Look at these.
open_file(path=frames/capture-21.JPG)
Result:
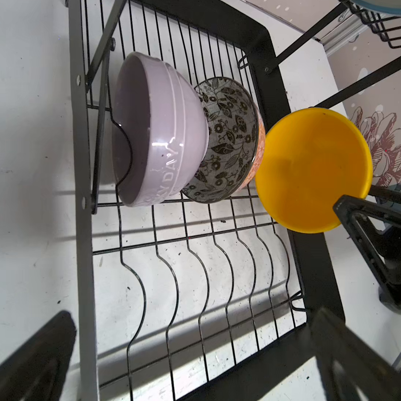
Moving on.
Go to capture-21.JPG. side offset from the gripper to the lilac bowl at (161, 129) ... Left: 1.7 cm
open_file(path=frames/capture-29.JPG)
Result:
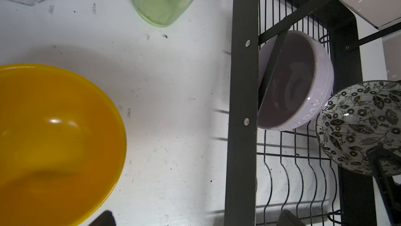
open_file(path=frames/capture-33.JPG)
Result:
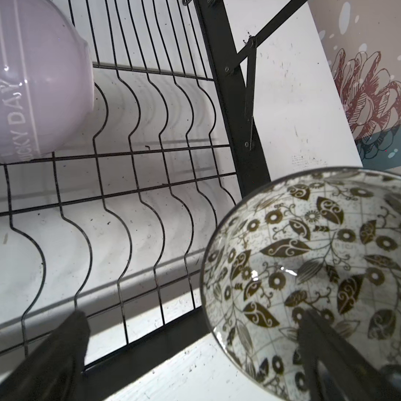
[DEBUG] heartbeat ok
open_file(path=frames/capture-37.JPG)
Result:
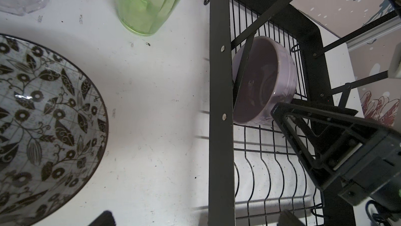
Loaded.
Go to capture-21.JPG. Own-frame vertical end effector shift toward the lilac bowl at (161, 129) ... Up
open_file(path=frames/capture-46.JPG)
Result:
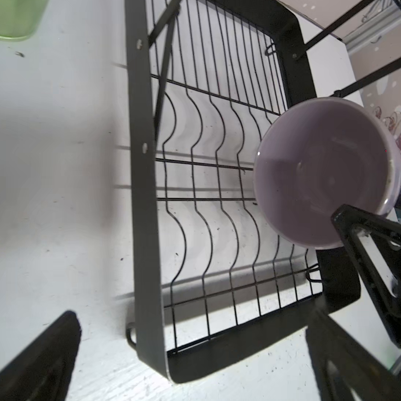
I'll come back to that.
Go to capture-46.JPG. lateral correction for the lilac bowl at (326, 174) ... Right: 12.9 cm
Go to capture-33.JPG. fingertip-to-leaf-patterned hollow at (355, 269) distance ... 10.9 cm
